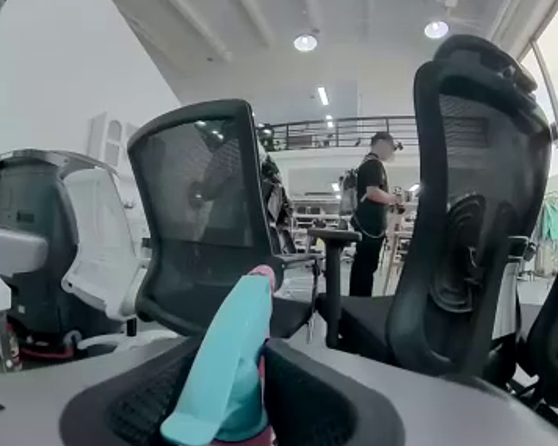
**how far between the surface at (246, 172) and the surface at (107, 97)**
about 290 cm

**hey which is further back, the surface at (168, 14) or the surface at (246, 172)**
the surface at (168, 14)

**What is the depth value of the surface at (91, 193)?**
about 71 cm

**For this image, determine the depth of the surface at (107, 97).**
about 215 cm

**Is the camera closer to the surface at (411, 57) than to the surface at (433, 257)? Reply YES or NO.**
NO

